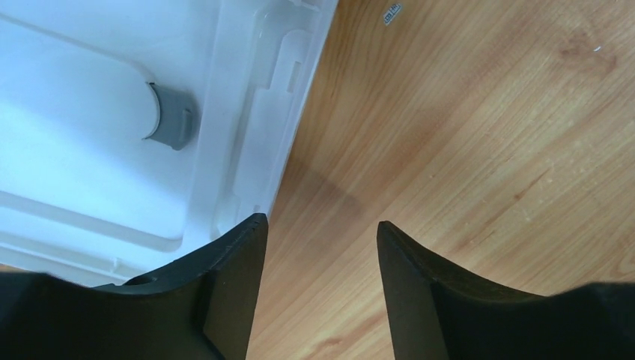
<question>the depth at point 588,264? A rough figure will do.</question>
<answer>Approx. 18 centimeters</answer>
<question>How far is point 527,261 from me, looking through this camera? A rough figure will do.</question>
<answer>Approx. 18 centimeters</answer>
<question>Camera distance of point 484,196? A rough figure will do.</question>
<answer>Approx. 16 centimeters</answer>
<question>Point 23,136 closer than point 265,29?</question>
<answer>No</answer>
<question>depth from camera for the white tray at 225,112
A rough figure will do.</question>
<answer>Approx. 15 centimeters</answer>
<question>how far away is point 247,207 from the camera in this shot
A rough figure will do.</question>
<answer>Approx. 17 centimeters</answer>
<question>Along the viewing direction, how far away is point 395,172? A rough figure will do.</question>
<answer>Approx. 16 centimeters</answer>
